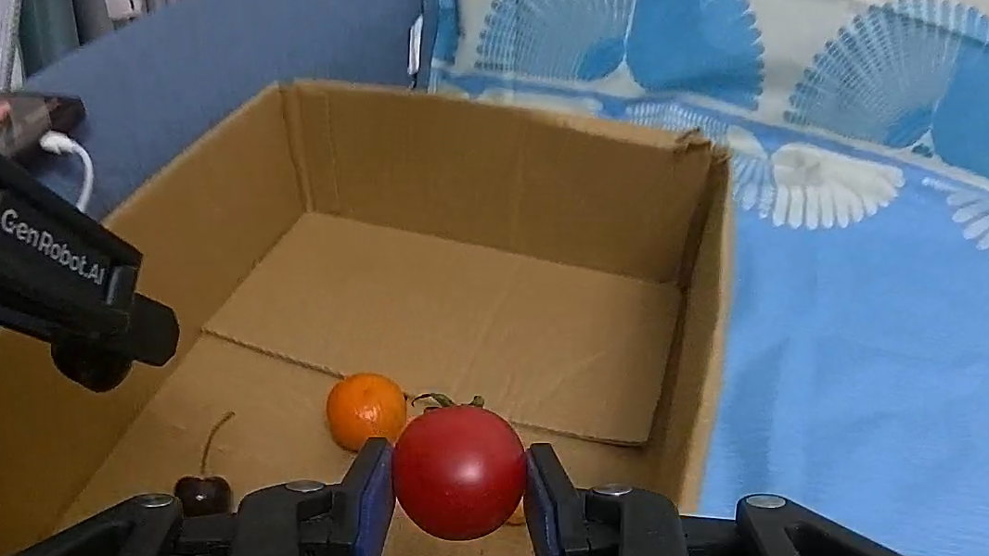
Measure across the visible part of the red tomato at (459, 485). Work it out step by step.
Real size ≈ 2.7 cm
Opposite edges: (459, 405), (459, 539)
Size in pixels = 539 - 405 = 134 px
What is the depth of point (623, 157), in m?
0.37
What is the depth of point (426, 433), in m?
0.13
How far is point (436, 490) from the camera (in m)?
0.13
